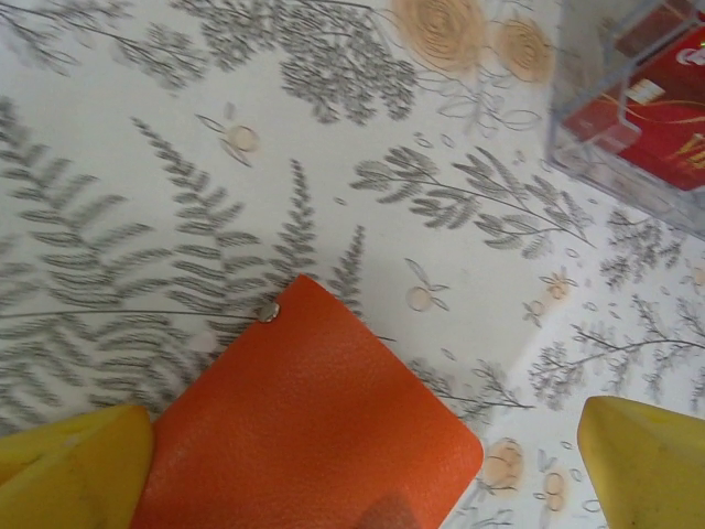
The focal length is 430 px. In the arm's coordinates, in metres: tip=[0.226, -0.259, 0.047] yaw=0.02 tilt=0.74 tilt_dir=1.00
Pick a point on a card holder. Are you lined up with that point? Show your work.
Card holder: pixel (314, 431)
Spot straight below the gripper: (338, 411)
Offset right in the picture: about -0.006 m
Offset up in the picture: about -0.004 m
Picture right, in the arm's axes = (cos(yaw), sin(yaw)) = (cos(0.02), sin(0.02)) = (1.000, 0.020)
Picture up, in the arm's axes = (-sin(yaw), cos(yaw)) = (-0.020, 1.000)
Move = offset right * picture right + offset up * picture up = -0.006 * (1.000, 0.020) + (-0.004) * (-0.020, 1.000) = (-0.006, -0.004) m
Target = tip + move = (0.226, -0.259) + (-0.006, -0.004) = (0.220, -0.263) m
Distance to move = sqrt((-0.006)^2 + (-0.004)^2) = 0.007 m
Lined up (within 0.02 m)? 0.007 < 0.02, so yes
